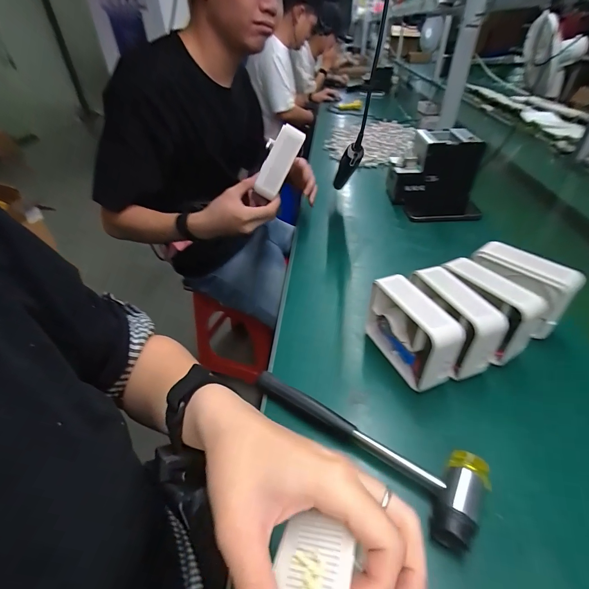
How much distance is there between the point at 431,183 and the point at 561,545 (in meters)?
0.70

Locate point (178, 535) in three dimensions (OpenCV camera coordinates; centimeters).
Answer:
(-14.4, 29.8, 40.3)

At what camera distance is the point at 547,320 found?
42.2 centimetres

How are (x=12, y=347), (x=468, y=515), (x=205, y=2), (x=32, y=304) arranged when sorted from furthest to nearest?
1. (x=205, y=2)
2. (x=468, y=515)
3. (x=32, y=304)
4. (x=12, y=347)

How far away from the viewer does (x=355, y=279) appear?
1.967 feet

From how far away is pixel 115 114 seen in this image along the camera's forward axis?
26.45 inches

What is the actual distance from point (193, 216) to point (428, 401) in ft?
1.67

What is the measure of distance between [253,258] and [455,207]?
53.1cm

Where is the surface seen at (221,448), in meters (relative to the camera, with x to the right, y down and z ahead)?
(-0.041, 0.086, 0.182)

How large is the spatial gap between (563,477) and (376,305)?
271 millimetres

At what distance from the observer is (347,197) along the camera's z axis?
0.90 m

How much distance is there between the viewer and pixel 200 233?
0.64 meters

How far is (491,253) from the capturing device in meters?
0.46

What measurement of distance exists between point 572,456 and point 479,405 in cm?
10.5

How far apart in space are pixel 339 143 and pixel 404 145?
24.0 cm

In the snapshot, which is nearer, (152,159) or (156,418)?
(156,418)

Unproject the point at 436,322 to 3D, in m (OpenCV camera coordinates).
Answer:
(0.156, 0.031, 0.356)

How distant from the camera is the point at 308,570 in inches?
6.11

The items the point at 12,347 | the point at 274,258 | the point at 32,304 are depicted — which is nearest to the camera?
the point at 12,347

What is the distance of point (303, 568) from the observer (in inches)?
6.15

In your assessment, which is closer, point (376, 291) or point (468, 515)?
point (468, 515)

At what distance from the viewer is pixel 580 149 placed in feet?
3.56

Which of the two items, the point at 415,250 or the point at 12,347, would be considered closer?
the point at 12,347
